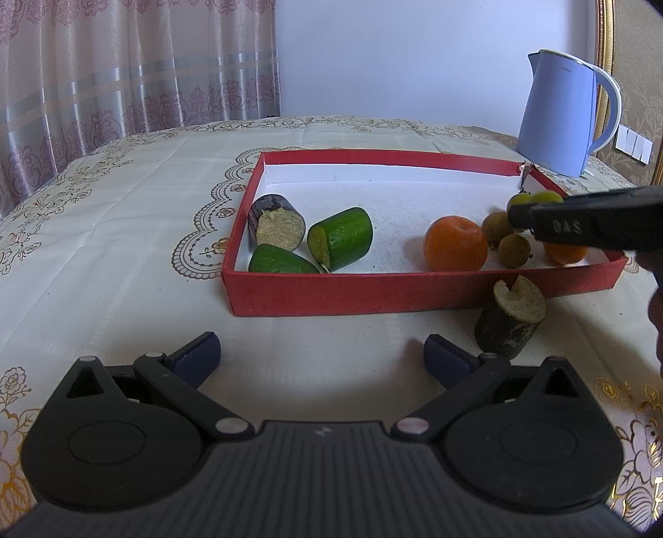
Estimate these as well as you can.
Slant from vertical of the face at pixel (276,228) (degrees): 41
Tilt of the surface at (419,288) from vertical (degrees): 7
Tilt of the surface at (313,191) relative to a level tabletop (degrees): 1
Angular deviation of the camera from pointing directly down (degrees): 50
